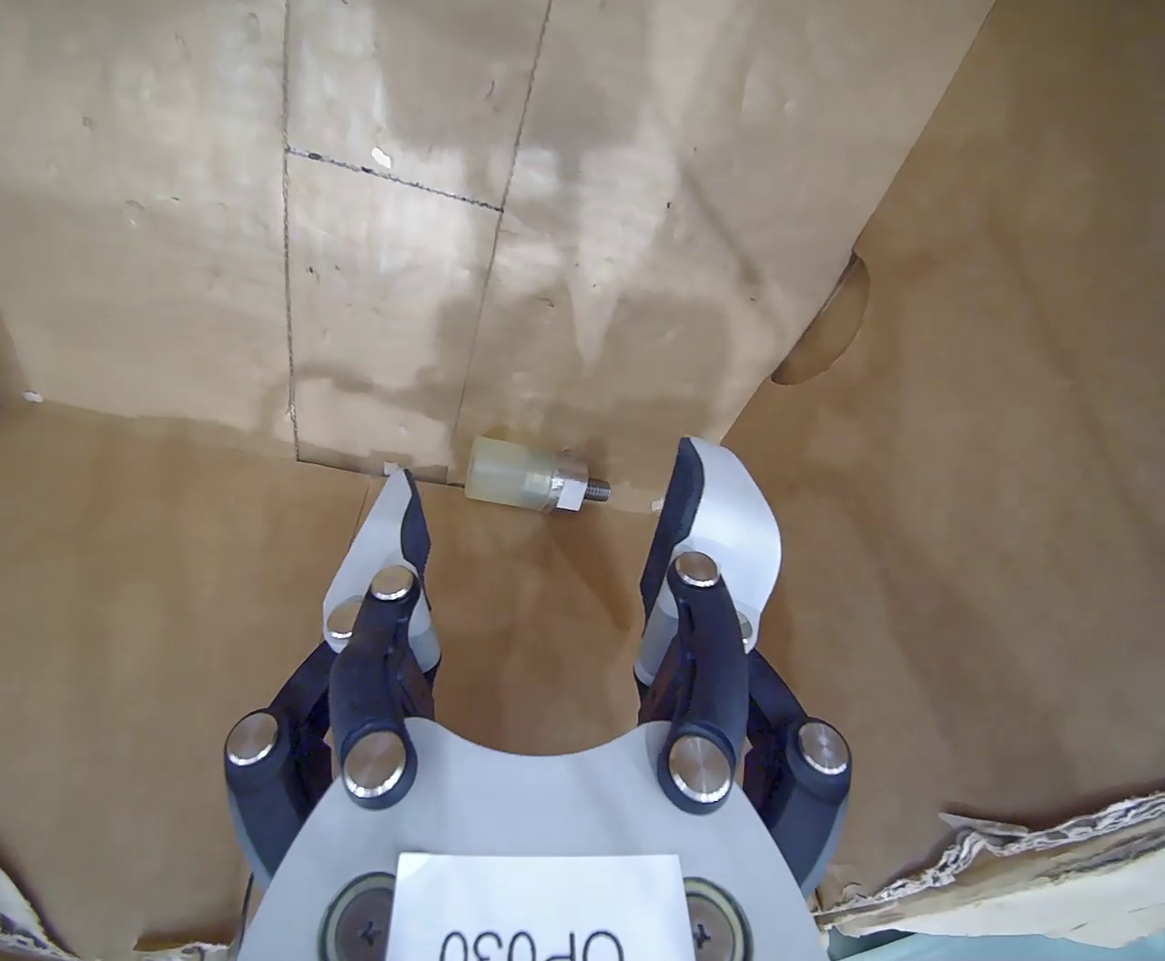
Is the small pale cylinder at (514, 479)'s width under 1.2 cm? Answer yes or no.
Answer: No.
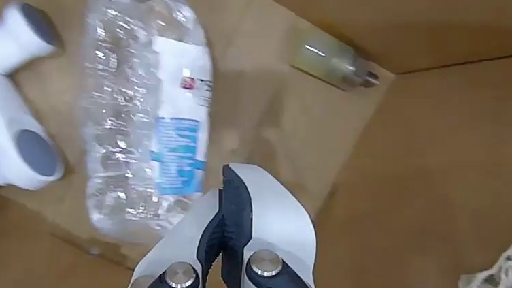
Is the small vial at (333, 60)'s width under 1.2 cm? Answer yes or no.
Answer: No.
